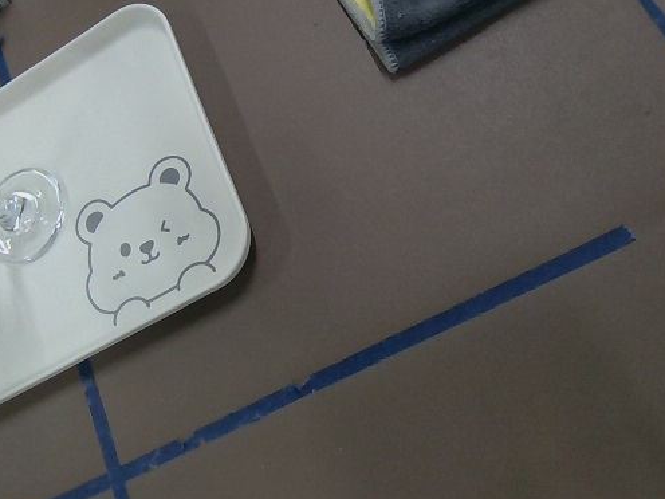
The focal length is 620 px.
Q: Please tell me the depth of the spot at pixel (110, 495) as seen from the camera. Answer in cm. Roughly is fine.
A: 37
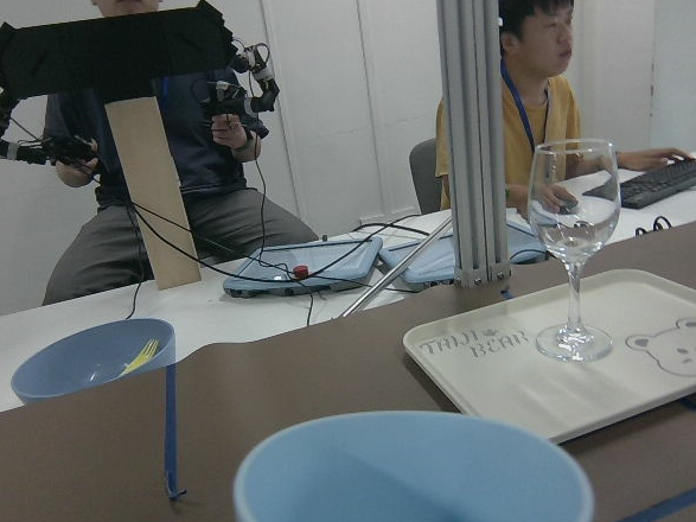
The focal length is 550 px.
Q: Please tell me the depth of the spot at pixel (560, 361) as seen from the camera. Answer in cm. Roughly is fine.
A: 51
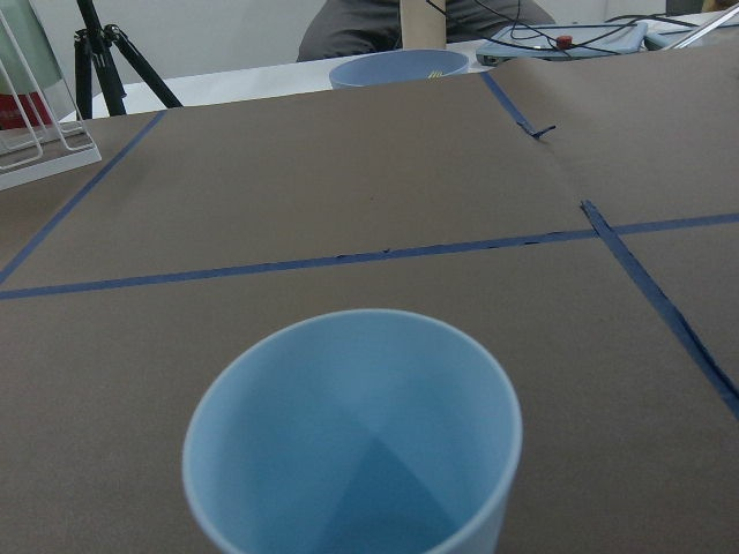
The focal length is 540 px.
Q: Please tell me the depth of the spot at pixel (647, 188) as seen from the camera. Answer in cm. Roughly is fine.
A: 37
